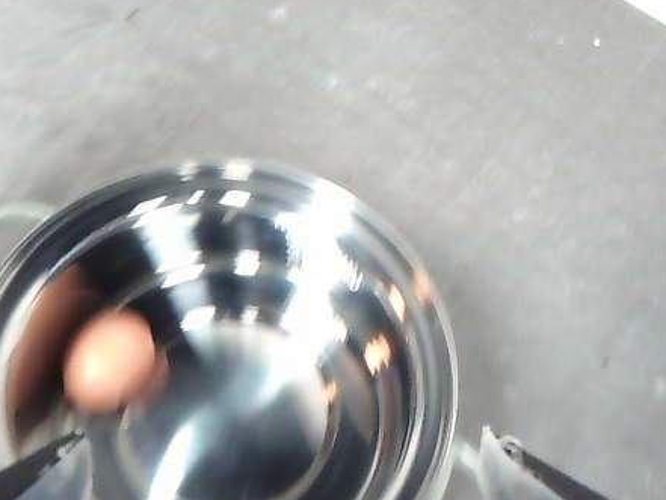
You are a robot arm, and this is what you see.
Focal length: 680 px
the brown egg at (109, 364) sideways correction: 10.1 centimetres left
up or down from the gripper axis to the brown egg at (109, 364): down
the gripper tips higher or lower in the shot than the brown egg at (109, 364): lower
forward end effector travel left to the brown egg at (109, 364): 22.0 centimetres
